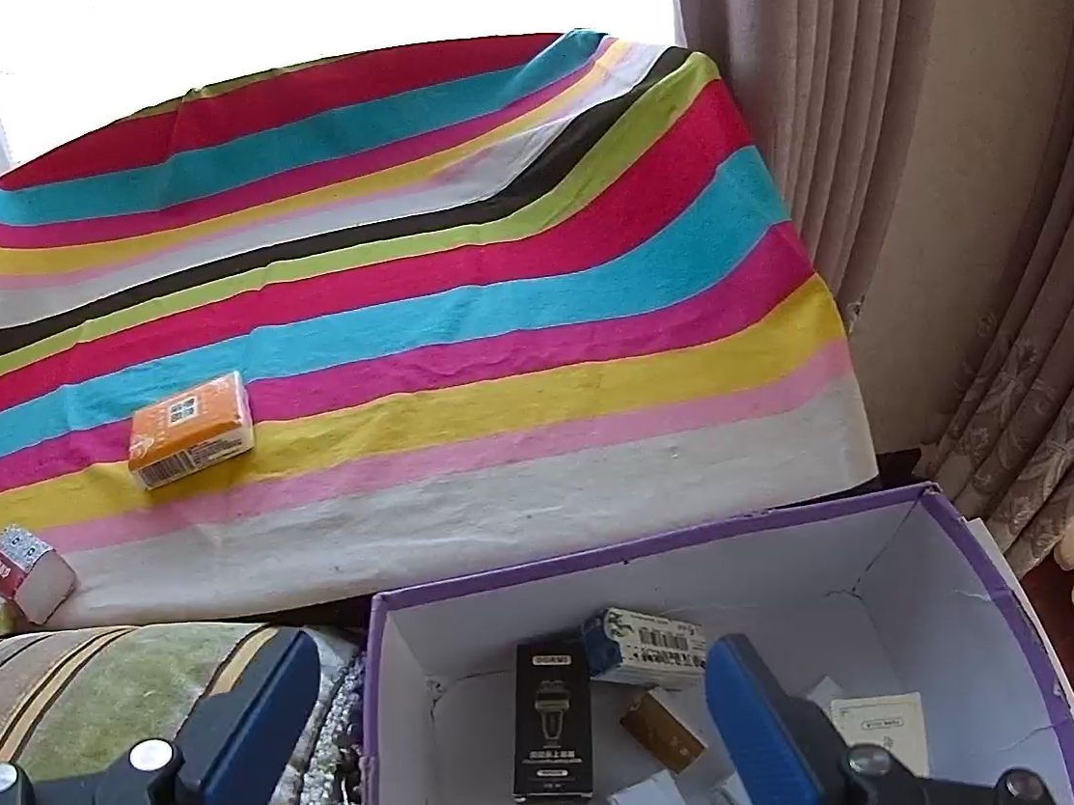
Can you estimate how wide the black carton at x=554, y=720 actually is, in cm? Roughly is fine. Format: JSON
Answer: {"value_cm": 4}
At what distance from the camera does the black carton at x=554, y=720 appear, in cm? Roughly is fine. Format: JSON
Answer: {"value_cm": 28}
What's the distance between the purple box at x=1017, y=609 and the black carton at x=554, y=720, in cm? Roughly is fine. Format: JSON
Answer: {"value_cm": 25}
